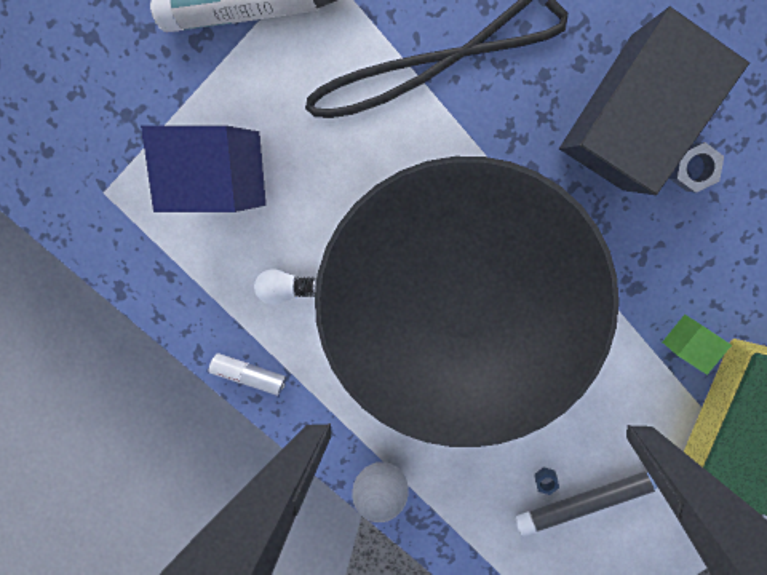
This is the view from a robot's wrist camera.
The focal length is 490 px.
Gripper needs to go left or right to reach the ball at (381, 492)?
left
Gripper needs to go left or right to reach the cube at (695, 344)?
right
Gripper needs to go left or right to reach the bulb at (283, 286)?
left
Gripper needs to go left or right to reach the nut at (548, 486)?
right
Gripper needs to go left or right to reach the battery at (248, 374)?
left
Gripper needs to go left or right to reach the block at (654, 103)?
right
